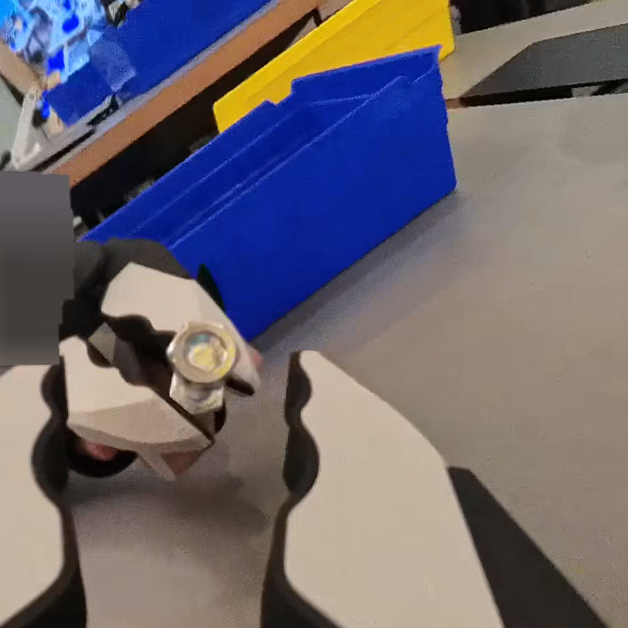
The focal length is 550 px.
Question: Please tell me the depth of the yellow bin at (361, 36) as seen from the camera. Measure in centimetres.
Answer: 72.1

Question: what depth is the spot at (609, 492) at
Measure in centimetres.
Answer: 23.3

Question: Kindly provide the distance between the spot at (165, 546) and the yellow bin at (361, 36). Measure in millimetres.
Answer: 628

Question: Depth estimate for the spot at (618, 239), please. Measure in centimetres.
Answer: 35.9

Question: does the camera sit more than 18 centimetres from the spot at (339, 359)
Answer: yes

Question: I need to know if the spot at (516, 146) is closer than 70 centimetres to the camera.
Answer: yes

